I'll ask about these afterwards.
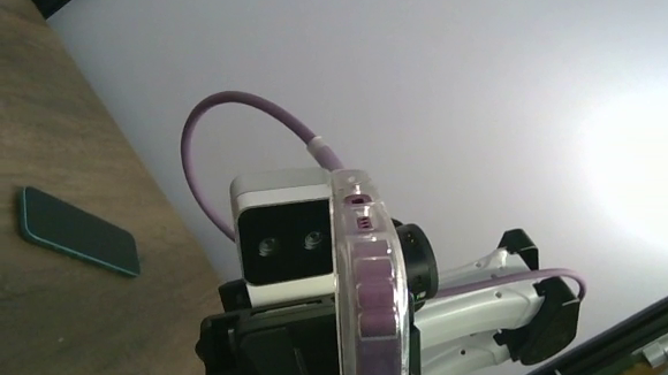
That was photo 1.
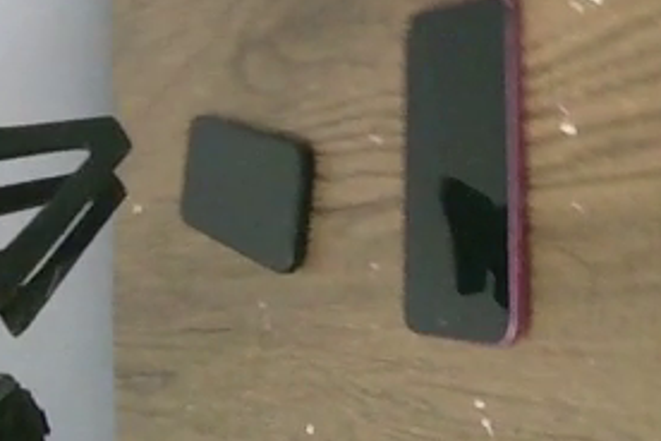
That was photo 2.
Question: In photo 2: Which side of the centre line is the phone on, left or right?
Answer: Right

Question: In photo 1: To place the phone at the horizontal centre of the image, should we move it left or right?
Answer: Right

